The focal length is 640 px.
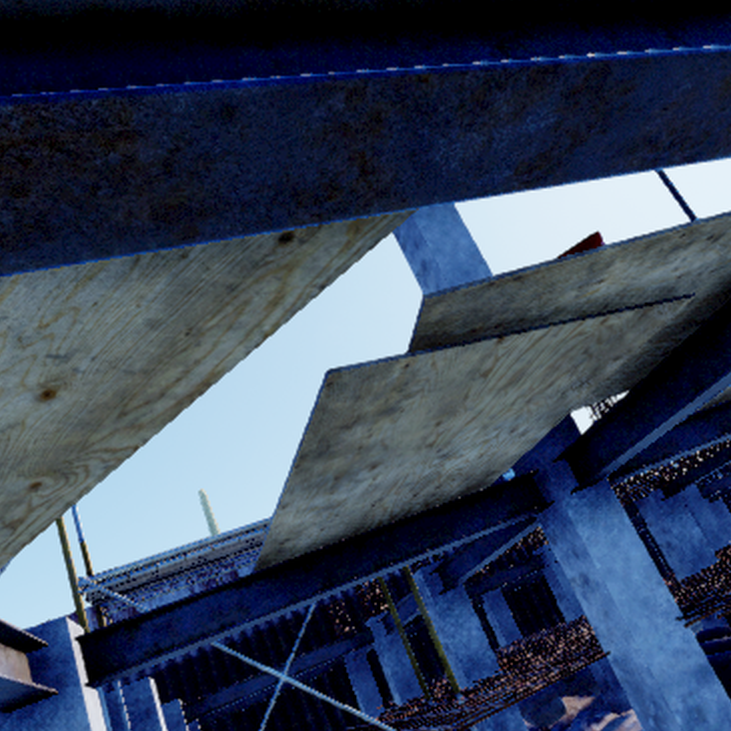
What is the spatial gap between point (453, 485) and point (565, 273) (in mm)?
3008

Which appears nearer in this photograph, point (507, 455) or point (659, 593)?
point (507, 455)

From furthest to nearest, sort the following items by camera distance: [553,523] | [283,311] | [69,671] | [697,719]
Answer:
[553,523]
[697,719]
[69,671]
[283,311]

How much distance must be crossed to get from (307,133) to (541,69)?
0.46 metres

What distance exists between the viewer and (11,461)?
2451 mm

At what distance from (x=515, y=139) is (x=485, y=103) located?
0.48 ft

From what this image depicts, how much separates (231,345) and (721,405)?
6.91 meters

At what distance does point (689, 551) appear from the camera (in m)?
11.6

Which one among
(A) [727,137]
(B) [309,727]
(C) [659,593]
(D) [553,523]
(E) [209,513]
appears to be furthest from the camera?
(E) [209,513]

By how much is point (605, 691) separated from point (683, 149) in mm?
16890

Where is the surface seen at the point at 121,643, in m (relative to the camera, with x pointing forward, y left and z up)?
(5.17, 1.95, -2.26)

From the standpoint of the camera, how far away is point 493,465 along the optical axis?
551 centimetres

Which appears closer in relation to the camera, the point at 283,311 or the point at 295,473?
the point at 283,311

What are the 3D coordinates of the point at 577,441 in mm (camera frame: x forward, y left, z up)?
(5907, -2031, -733)

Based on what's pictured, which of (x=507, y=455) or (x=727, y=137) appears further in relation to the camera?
(x=507, y=455)

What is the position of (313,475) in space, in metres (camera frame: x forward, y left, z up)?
(3.89, 0.30, -0.68)

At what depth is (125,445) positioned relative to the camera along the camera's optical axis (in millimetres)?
2673

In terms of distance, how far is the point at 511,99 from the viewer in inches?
49.0

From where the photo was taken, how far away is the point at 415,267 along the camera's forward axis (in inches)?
315

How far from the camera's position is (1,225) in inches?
42.4

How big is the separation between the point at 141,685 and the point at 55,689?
16.7ft

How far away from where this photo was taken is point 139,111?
100 cm

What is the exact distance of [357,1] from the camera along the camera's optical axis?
138 cm
